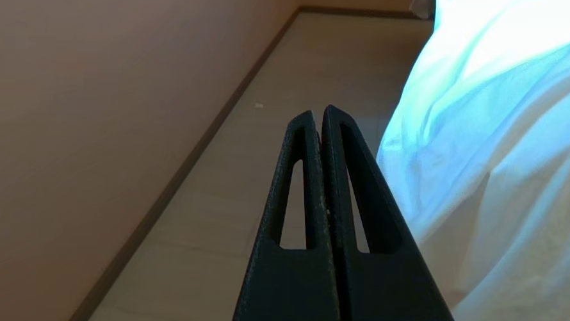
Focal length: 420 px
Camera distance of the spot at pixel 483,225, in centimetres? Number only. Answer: 35.6
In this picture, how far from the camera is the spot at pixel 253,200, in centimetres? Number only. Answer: 122.5
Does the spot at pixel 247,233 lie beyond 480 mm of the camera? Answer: yes
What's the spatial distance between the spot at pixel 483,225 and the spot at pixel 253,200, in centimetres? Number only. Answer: 90.9
